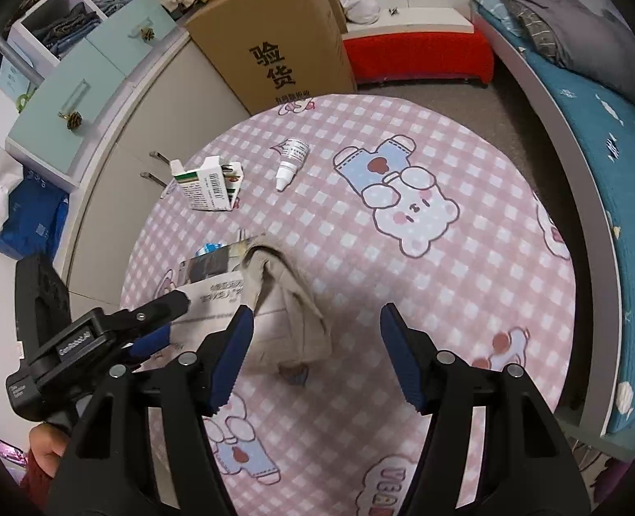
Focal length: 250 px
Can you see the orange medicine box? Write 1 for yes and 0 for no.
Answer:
0
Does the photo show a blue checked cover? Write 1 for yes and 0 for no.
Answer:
0
In this image, is pixel <353, 303> over 39 centimetres away from the camera? Write 1 for yes and 0 for no.
Answer:
0
